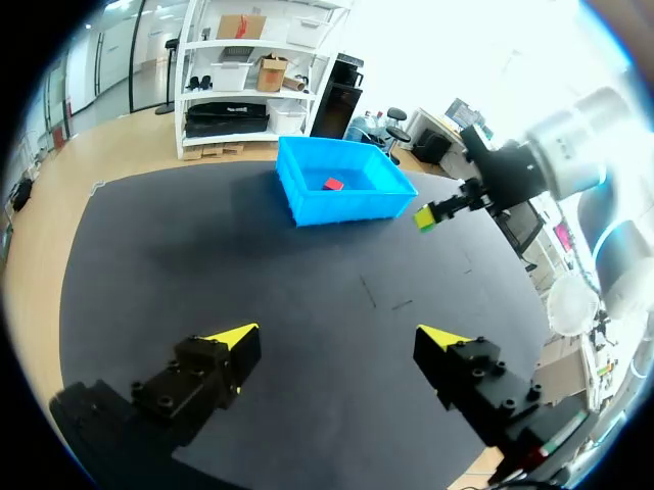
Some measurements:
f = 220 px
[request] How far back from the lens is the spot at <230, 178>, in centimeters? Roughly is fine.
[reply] 34 cm, roughly.
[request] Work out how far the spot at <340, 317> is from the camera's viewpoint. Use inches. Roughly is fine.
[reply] I'd say 10 in.
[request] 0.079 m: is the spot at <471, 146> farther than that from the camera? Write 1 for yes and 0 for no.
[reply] 1
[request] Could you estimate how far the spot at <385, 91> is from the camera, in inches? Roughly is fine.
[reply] Somewhere near 73 in.
